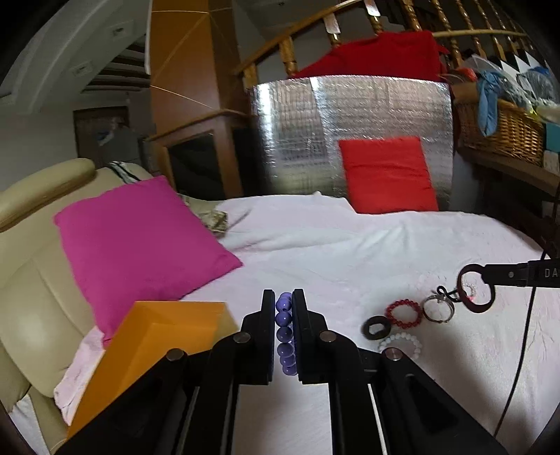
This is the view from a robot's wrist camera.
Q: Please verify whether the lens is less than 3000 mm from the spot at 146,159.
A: no
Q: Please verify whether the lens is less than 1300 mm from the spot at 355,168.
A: yes
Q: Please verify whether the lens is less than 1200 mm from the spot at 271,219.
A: yes
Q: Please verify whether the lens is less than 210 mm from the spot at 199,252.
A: no
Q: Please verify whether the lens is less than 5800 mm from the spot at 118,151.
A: yes
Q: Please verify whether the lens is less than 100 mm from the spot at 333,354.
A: yes
